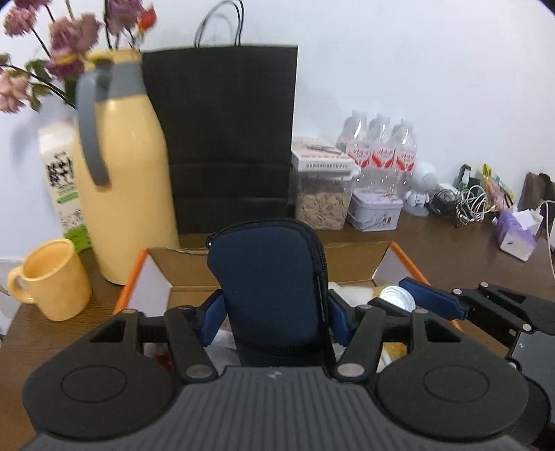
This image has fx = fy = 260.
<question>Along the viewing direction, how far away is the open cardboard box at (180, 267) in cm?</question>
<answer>29.7</answer>
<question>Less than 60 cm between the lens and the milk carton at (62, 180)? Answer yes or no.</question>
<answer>Yes</answer>
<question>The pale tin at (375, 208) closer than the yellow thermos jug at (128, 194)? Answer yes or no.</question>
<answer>No</answer>
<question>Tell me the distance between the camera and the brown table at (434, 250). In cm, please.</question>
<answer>44.5</answer>
